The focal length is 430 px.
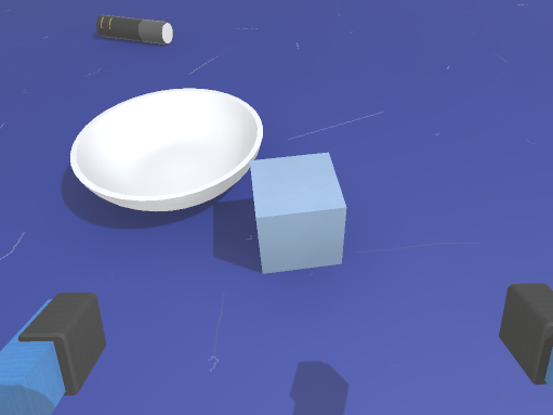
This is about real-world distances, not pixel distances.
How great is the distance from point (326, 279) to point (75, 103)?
0.23 meters

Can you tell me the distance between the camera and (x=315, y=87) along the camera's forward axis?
0.31 meters

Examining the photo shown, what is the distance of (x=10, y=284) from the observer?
200 millimetres

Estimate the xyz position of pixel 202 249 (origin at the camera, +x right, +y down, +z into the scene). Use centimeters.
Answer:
(-3.5, 2.0, 20.8)

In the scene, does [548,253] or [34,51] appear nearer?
[548,253]

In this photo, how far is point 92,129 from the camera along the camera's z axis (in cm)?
24.2

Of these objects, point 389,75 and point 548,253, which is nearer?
point 548,253

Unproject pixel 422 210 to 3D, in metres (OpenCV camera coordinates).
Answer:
(0.075, 0.002, 0.219)

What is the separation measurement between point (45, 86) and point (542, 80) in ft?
1.21

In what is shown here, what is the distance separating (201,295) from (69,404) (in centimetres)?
6.2

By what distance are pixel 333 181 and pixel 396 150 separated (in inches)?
3.54

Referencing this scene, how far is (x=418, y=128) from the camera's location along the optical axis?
0.888ft

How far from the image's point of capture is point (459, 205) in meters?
0.22

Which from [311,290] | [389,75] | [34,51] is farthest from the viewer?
[34,51]

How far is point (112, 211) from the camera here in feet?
0.76

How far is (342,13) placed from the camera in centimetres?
41.0

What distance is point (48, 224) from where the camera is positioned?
0.23 metres
